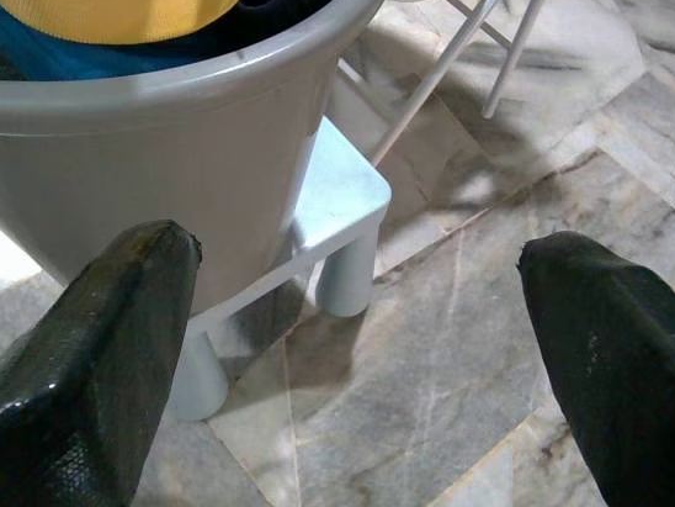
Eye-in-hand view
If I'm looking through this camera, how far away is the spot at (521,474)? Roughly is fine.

74 cm

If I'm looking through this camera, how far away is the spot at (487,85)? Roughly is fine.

112 cm

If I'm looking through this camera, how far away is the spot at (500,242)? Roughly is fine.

92 cm

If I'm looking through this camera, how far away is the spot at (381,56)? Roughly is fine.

111 cm

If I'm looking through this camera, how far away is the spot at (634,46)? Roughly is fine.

129 cm

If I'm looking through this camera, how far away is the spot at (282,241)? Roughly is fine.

49 cm

